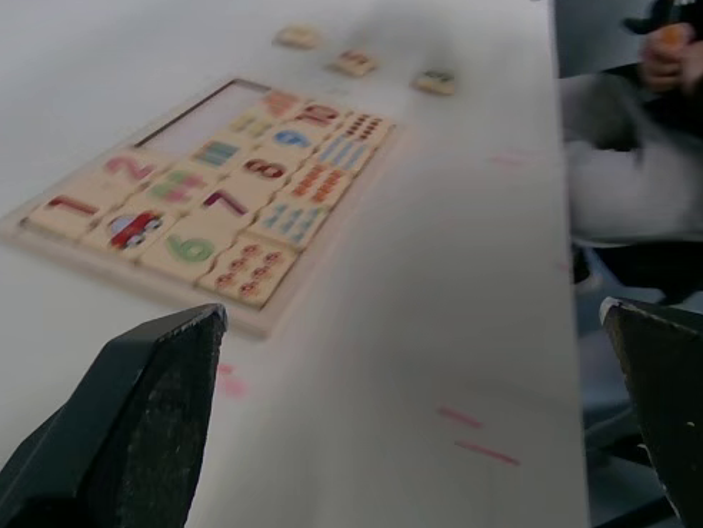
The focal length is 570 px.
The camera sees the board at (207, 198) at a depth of 27 cm.
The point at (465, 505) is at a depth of 17 cm.
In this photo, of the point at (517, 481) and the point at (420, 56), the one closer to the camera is the point at (517, 481).
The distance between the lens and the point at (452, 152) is 35 cm.
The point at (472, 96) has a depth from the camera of 42 cm.
